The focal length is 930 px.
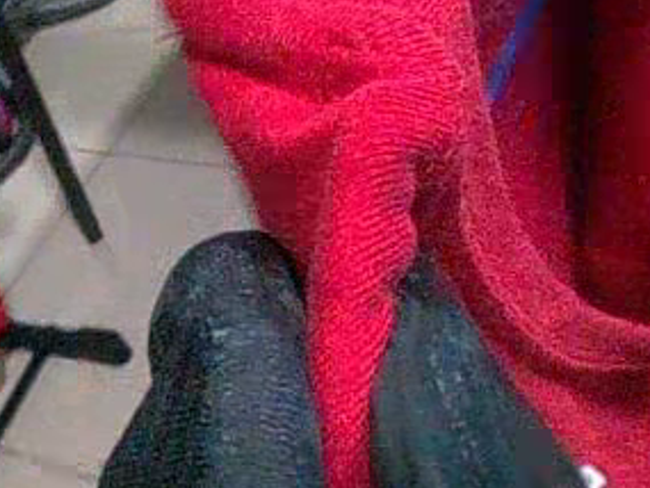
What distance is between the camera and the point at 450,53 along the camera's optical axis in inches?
2.98

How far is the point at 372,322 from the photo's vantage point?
67 mm

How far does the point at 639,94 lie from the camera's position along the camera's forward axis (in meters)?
0.182

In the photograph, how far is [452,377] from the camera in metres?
0.064

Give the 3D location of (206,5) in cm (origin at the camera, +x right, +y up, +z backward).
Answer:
(-1.1, 2.2, -8.3)

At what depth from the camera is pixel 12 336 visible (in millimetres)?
1185

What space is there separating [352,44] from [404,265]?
1.9 cm

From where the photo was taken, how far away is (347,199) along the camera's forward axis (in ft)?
0.227

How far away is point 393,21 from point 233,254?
2.3cm

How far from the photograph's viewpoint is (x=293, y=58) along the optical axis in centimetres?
7.8

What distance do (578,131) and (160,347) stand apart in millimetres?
138

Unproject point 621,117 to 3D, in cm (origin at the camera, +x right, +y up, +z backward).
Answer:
(5.7, 2.4, -18.4)

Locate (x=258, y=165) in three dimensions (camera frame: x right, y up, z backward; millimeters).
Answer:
(-6, 7, -79)

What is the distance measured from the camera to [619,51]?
181 millimetres

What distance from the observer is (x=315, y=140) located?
0.073 metres
